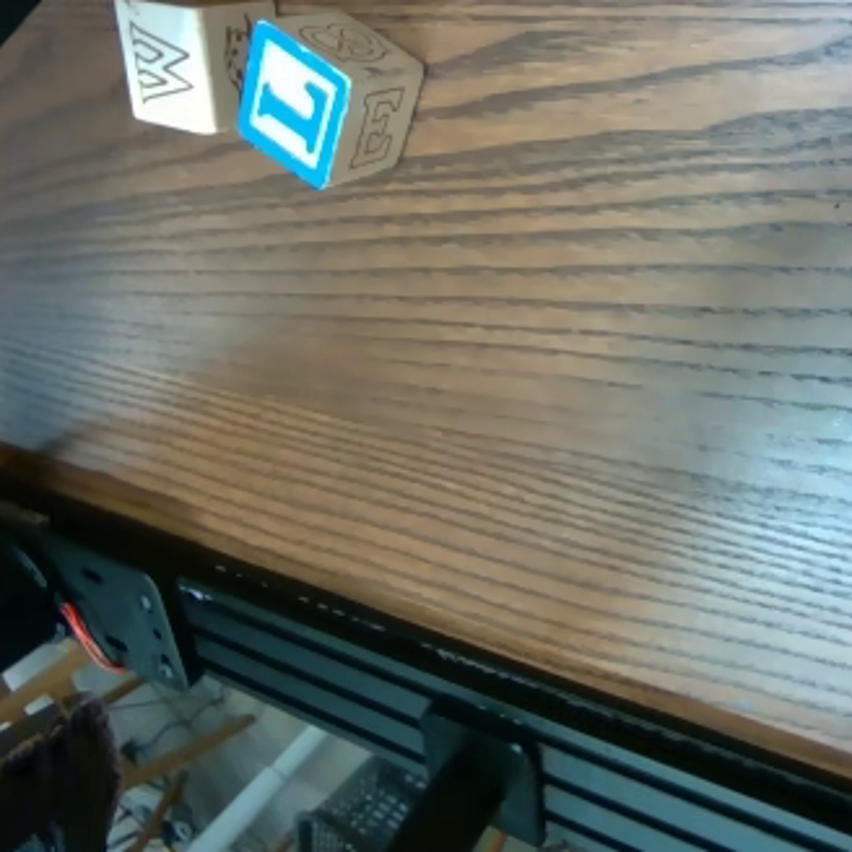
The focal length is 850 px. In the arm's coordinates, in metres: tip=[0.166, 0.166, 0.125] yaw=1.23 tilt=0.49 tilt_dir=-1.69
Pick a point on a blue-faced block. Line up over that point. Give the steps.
Blue-faced block: at (297, 105)
Spot straight below the gripper: (785, 321)
Gap right in the image ≈ -0.116 m
Gap up in the image ≈ 0.044 m
Image right, in the arm's axes = (cos(yaw), sin(yaw)) = (cos(1.23), sin(1.23)) = (0.334, 0.942)
Image up, in the arm's axes = (-sin(yaw), cos(yaw)) = (-0.942, 0.334)
Move = gap right * image right + gap up * image up = -0.116 * (0.334, 0.942) + 0.044 * (-0.942, 0.334) = (-0.080, -0.095) m
Goal = tip + move = (0.166, 0.166) + (-0.080, -0.095) = (0.086, 0.071) m
Distance to move = sqrt((-0.080)^2 + (-0.095)^2) = 0.124 m
Lined up before moving (within 0.02 m)? 0.124 >= 0.02, so no
